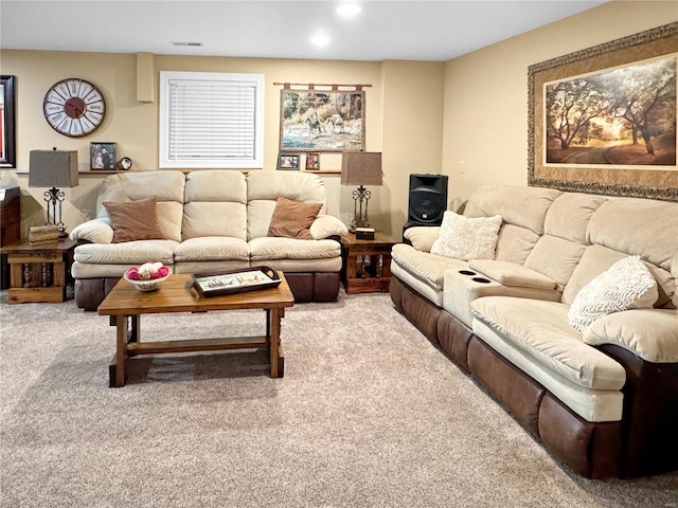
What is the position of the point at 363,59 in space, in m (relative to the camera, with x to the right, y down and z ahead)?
(0.26, -2.06, 5.82)

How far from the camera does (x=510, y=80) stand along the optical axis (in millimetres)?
4707

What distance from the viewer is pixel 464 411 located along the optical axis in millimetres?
2783

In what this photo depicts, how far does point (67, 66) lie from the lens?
215 inches

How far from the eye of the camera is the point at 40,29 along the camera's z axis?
4.56 m

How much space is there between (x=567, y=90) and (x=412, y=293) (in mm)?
1855

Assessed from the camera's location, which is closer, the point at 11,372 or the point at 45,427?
the point at 45,427

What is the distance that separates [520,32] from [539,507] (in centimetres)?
377

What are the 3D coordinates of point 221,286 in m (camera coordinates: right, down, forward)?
(-0.68, 0.19, 3.20)

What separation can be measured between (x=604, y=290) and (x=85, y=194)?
496 centimetres

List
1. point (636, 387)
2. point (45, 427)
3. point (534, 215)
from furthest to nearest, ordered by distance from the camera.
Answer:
point (534, 215) > point (45, 427) > point (636, 387)

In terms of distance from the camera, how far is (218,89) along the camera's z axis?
18.8 feet

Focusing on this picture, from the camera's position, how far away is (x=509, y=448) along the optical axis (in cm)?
242

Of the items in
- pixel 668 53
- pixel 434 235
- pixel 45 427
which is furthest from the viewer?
pixel 434 235

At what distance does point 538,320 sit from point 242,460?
1478 millimetres

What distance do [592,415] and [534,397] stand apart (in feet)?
1.17

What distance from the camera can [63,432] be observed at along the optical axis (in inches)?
97.7

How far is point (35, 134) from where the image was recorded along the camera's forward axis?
18.0 ft

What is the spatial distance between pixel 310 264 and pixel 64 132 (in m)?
2.96

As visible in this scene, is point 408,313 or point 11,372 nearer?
point 11,372

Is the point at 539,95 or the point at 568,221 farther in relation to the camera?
the point at 539,95

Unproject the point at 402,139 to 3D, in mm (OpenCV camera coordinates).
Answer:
(679, -1238, 5922)

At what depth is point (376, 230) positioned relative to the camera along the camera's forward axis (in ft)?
19.9
